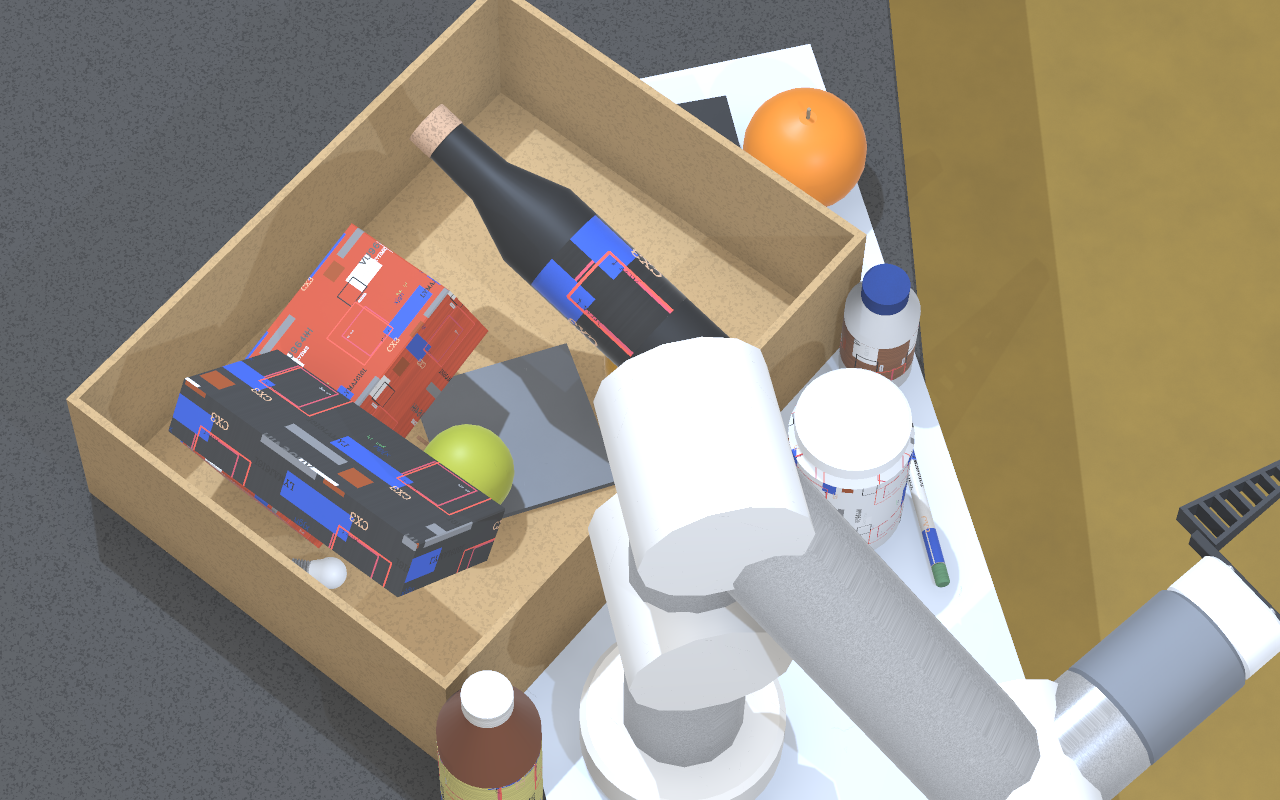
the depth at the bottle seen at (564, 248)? Roughly 220 centimetres from the viewpoint.
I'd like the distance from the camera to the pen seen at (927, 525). Approximately 228 centimetres.
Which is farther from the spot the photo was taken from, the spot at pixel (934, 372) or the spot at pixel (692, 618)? The spot at pixel (934, 372) is the more distant one.
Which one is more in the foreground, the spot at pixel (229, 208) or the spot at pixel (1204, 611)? The spot at pixel (1204, 611) sits closer.
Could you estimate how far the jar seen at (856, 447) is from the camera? Roughly 218 centimetres.
